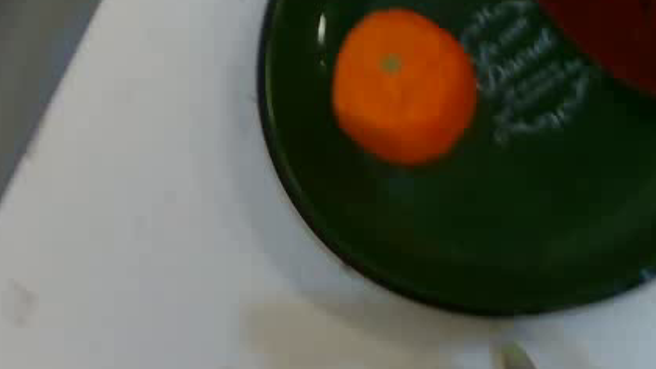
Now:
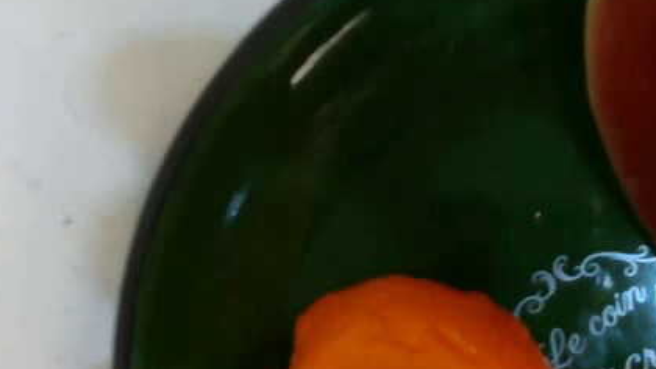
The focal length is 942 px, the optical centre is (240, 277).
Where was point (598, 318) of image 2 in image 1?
[504, 34]
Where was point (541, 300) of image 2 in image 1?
[476, 28]
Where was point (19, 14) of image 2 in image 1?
out of view
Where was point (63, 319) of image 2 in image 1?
[229, 57]
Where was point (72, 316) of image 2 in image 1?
[234, 55]
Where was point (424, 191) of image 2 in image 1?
out of view
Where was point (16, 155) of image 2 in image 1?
out of view
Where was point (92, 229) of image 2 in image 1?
[248, 9]
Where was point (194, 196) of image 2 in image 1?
out of view
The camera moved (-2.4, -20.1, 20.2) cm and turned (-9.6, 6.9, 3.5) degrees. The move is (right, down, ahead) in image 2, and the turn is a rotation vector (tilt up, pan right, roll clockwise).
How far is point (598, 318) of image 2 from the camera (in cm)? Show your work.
Match in image 1: (504, 34)
Lens distortion: small
Without the rotation = (504, 34) rotated by (9.6, -6.9, -3.5) degrees = (376, -148)
Disparity in y = -148 - 318 = -466 px
Pixels from centre = -148 - 277 = -425 px
Depth = (focal length · move down - pixels from centre · move ahead) / disparity = (942 · (-20.1) - (-425) · 20.2) / (-466) = (-18934.2 - (-8585)) / (-466) = -10349.2 / (-466) = 22.2 cm
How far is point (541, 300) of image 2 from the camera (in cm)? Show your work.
Match in image 1: (476, 28)
Lens distortion: small
Without the rotation = (476, 28) rotated by (9.6, -6.9, -3.5) degrees = (348, -154)
Disparity in y = -154 - 300 = -454 px
Pixels from centre = -154 - 277 = -431 px
Depth = (focal length · move down - pixels from centre · move ahead) / disparity = (942 · (-20.1) - (-431) · 20.2) / (-454) = (-18934.2 - (-8706.2)) / (-454) = -10228 / (-454) = 22.5 cm
